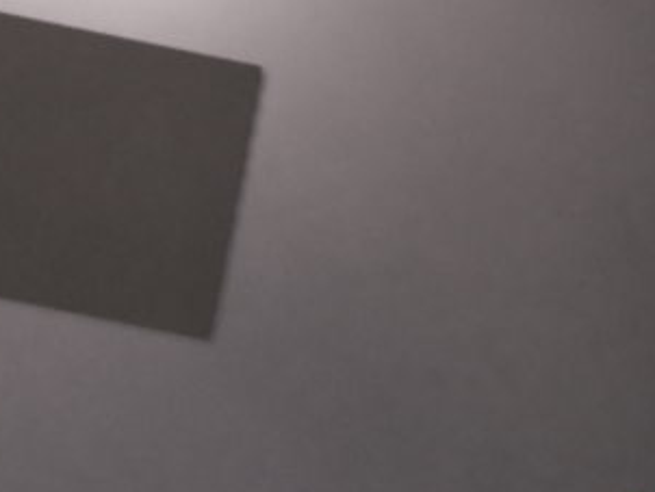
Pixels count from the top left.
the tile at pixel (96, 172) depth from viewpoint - 0.309 m
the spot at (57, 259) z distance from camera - 0.314 m
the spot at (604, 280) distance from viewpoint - 0.326 m
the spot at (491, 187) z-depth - 0.319 m
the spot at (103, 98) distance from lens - 0.305 m
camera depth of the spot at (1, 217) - 0.310 m
